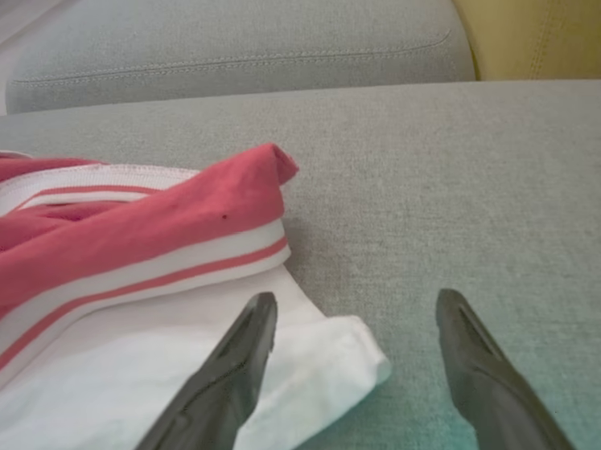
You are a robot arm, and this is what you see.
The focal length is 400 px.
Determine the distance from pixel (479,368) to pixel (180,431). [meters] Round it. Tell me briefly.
distance from pixel (479,368) to pixel (180,431) is roughly 0.06 meters
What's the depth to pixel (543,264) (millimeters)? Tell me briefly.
The estimated depth of pixel (543,264) from the camera is 138 millimeters.
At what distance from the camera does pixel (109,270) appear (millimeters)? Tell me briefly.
The camera is separated from pixel (109,270) by 131 millimeters.
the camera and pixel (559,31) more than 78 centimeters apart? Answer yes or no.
no
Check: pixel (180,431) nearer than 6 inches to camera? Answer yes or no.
yes
